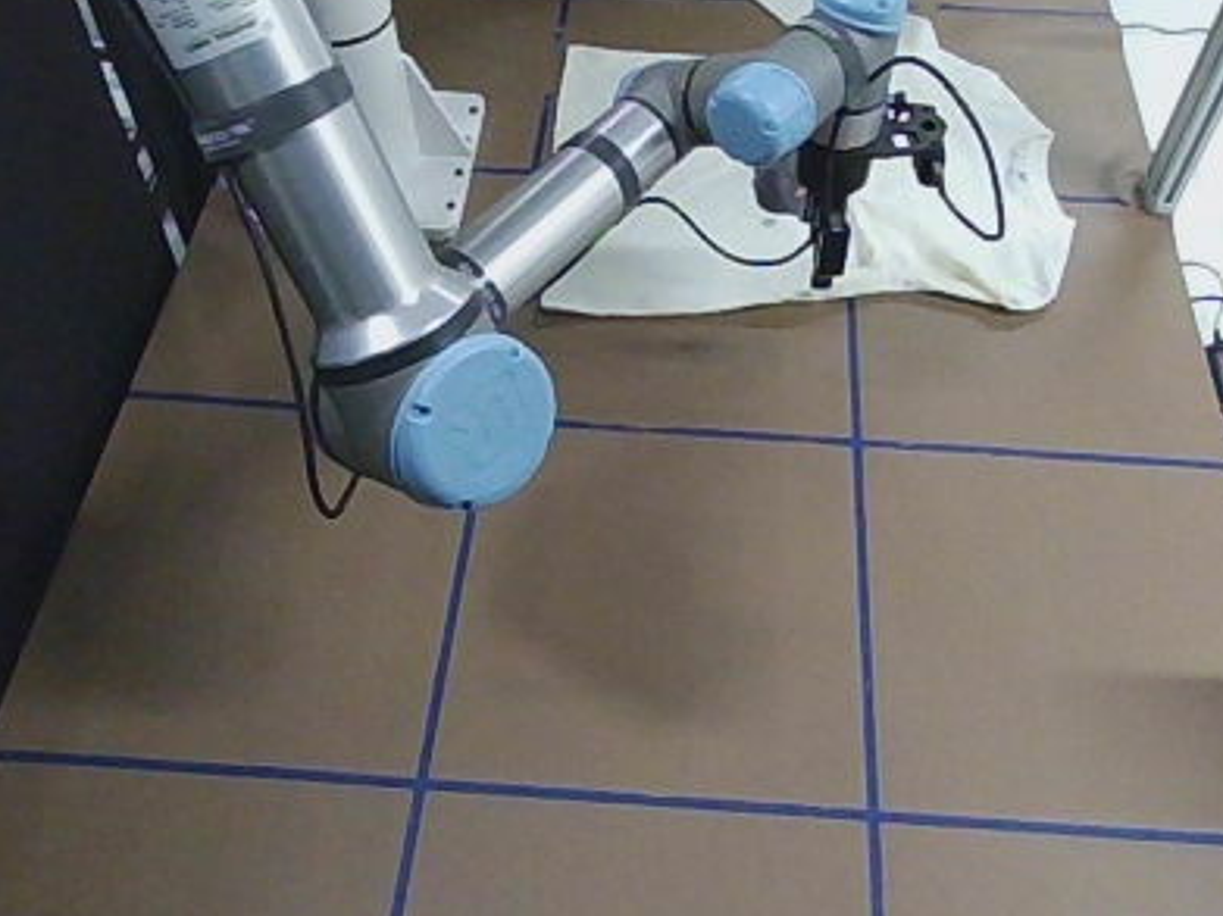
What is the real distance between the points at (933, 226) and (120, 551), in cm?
98.2
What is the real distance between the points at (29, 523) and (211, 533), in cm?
19.3
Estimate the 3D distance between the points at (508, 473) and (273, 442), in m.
0.574
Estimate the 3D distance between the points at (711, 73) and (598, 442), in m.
0.425
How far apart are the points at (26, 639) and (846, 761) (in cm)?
78.6
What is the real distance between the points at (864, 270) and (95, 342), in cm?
87.9
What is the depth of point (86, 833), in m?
1.001
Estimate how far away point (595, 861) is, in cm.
98.2
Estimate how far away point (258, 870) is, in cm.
97.8
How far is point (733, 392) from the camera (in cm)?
128.1
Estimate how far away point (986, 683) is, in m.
1.081
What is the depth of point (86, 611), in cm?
111.8
